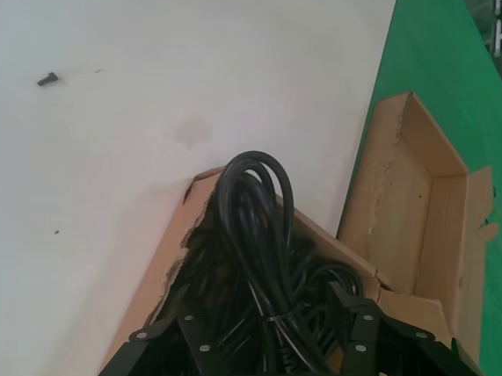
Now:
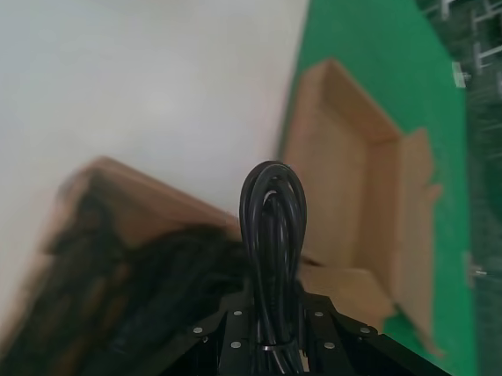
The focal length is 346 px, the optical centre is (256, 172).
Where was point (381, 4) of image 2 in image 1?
[451, 40]
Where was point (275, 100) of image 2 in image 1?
[354, 126]
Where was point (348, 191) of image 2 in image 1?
[411, 221]
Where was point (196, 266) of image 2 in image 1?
[291, 276]
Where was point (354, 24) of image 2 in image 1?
[426, 57]
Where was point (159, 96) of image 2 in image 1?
[261, 113]
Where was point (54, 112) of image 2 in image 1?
[180, 119]
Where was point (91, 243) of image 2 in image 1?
[203, 242]
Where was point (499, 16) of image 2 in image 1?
out of view
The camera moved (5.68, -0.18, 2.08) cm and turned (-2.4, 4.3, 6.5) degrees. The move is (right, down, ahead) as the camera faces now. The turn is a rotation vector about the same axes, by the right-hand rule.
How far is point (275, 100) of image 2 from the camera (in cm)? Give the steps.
Match in image 1: (354, 126)
Lens distortion: small
Corrected for the turn = (354, 126) rotated by (2.4, -4.3, -6.5) degrees = (321, 103)
Disparity in x = 321 - 275 = 46 px
Pixels from centre = 321 - 256 = 65 px
Depth = (focal length × move right - pixels from centre × move ahead) / disparity = (346 × 5.68 - 65 × 2.08) / 46 = (1965.28 - 135.2) / 46 = 1830.08 / 46 = 39.8 cm
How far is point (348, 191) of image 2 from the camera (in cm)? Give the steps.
Match in image 1: (411, 221)
Lens distortion: small
Corrected for the turn = (411, 221) rotated by (2.4, -4.3, -6.5) degrees = (384, 189)
Disparity in x = 384 - 348 = 36 px
Pixels from centre = 384 - 256 = 128 px
Depth = (focal length × move right - pixels from centre × move ahead) / disparity = (346 × 5.68 - 128 × 2.08) / 36 = (1965.28 - 266.24) / 36 = 1699.04 / 36 = 47.2 cm
